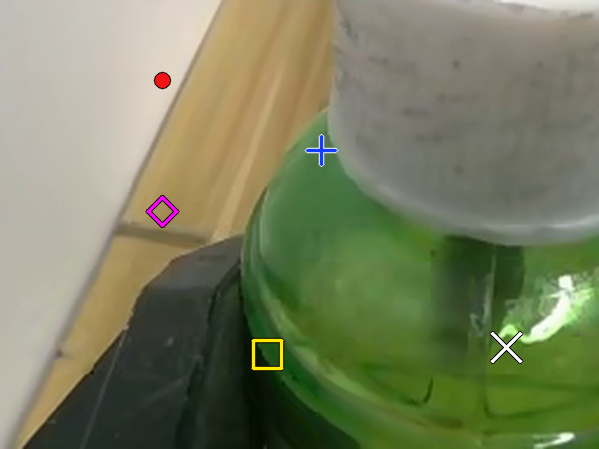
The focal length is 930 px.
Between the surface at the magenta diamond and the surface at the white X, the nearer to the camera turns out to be the surface at the white X.
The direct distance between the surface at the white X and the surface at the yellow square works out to 1.9 cm.
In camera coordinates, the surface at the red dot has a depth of 48.7 cm.
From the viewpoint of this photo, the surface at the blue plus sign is 7.2 cm away.
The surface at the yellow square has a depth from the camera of 7.4 cm.
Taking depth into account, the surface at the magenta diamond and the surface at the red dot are 8.2 cm apart.
